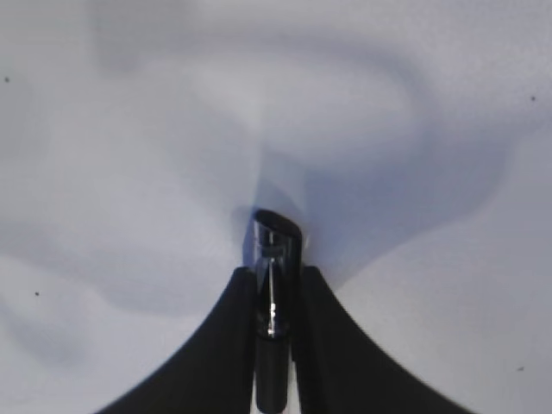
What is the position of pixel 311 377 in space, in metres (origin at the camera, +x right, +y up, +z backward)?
(0.007, -0.036, -0.082)

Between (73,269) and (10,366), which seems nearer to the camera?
(73,269)

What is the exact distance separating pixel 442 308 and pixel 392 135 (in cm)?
5.4

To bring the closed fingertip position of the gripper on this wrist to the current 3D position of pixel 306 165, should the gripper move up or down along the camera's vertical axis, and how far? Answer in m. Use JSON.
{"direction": "up", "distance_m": 0.032}

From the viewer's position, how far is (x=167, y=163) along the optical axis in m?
0.11

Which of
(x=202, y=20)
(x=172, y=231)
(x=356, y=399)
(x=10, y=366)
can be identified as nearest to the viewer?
(x=356, y=399)

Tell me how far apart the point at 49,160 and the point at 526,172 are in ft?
0.40

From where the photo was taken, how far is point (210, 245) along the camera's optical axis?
0.12 m

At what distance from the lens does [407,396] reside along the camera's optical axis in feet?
0.20

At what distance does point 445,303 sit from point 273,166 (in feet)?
0.20

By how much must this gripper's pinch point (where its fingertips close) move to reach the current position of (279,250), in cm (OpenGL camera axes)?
(0.2, 1.0, 1.2)

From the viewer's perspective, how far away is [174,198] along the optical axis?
11.7cm

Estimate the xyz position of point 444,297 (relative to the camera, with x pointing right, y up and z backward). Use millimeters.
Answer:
(47, -30, -119)

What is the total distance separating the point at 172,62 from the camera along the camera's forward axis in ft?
0.33

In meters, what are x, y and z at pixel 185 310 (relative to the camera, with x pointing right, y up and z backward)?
(-0.029, -0.038, -0.133)

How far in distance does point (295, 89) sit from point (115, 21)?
45 millimetres

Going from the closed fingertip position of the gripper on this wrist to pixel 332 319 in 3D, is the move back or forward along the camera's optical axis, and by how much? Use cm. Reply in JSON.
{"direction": "back", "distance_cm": 3.3}

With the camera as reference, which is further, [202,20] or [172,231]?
[172,231]

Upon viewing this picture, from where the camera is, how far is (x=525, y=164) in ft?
0.33

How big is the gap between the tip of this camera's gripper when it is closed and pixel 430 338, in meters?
0.05

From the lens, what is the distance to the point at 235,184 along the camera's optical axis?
11.3 cm

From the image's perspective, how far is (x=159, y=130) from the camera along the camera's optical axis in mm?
109

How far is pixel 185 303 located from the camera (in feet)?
0.43

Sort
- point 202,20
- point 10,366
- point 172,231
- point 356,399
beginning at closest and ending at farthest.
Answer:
point 356,399
point 202,20
point 172,231
point 10,366

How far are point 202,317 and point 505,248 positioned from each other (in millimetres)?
89

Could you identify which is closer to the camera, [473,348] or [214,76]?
[214,76]
